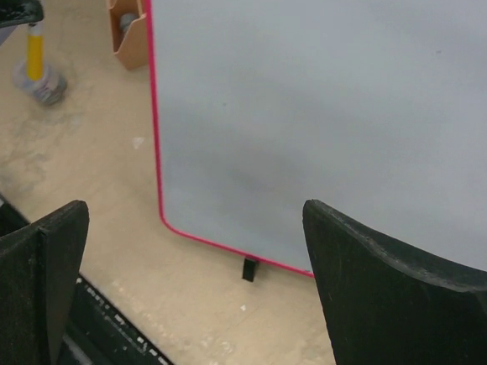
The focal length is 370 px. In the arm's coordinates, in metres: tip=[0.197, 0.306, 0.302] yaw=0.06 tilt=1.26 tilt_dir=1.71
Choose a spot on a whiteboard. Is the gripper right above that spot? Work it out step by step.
Whiteboard: pixel (351, 73)
Going straight down, the gripper lands at: (259, 267)
Gap right in the picture ≈ 0.087 m
Gap up in the picture ≈ 0.110 m
Picture right, in the arm's axes = (cos(yaw), sin(yaw)) = (cos(0.06), sin(0.06)) = (0.998, 0.060)
Picture up, in the arm's axes = (-sin(yaw), cos(yaw)) = (-0.060, 0.998)
Move = gap right × picture right + gap up × picture up = 0.087 × (0.998, 0.060) + 0.110 × (-0.060, 0.998) = (0.080, 0.115) m
New position = tip + move = (0.197, 0.306) + (0.080, 0.115) = (0.277, 0.421) m
Length of the move = √(0.080² + 0.115²) = 0.140 m
Lined up (within 0.02 m)? 0.140 ≥ 0.02, so no
